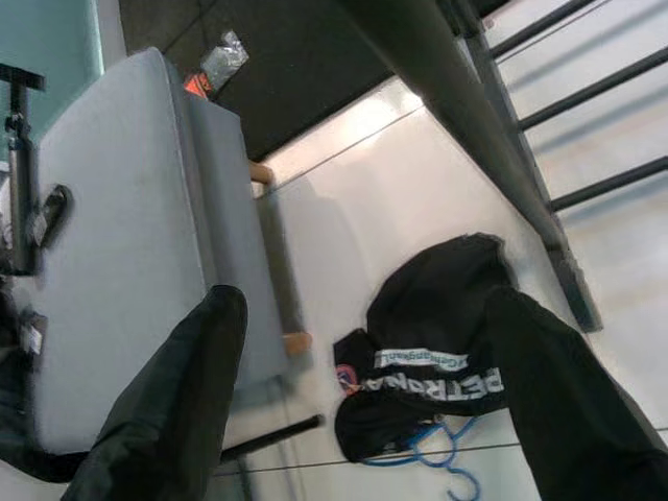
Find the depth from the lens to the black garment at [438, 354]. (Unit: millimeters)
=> About 608 millimeters from the camera.
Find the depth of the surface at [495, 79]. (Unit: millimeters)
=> About 518 millimeters from the camera.
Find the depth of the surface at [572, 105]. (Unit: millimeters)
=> About 514 millimeters from the camera.
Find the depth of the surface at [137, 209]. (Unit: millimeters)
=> About 560 millimeters from the camera.
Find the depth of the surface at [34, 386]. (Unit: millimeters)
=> About 662 millimeters from the camera.
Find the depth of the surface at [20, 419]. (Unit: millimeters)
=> About 663 millimeters from the camera.
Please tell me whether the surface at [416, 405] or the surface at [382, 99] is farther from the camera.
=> The farther one is the surface at [382, 99].
